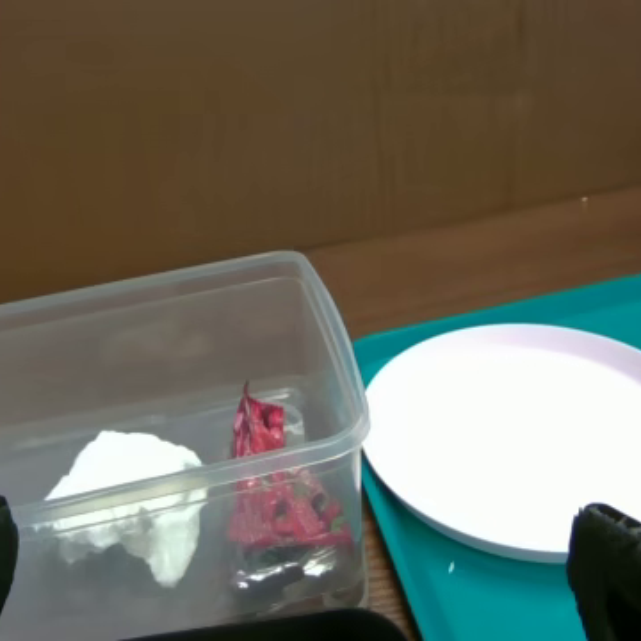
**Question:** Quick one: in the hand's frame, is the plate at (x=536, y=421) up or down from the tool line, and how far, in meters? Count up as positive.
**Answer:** -0.13

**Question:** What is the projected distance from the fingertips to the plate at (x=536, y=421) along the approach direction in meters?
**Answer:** 0.21

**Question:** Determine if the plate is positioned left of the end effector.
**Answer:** No

